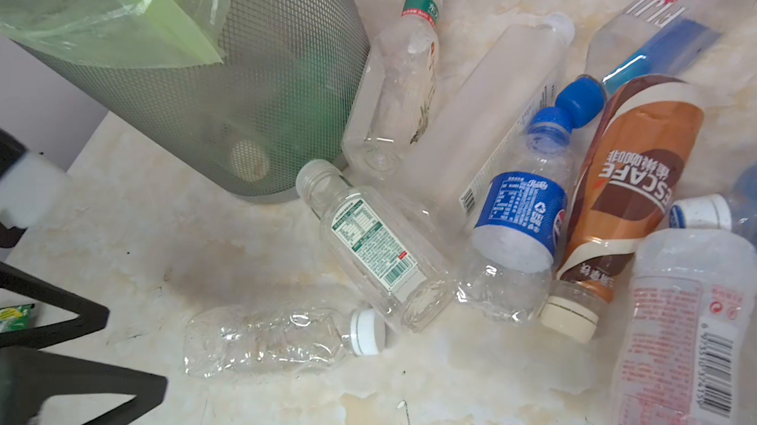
[request] Suppose the photo is turned upside down. Does the white-labelled bottle at 388,256 end up nearer the bottom than the blue cap at 580,99?
A. no B. yes
[reply] A. no
[request] Pushing the blue cap at 580,99 away from the white-labelled bottle at 388,256: left or right, camera view?
A. left B. right
[reply] B. right
[request] Which side of the photo, bottom or top, should a crop start from so that the blue cap at 580,99 disappears before the white-labelled bottle at 388,256?
A. top B. bottom
[reply] A. top
[request] If a spotlight sweeping sideways lit the white-labelled bottle at 388,256 first and then the blue cap at 580,99, which way was it moving, left or right?
A. left B. right
[reply] B. right
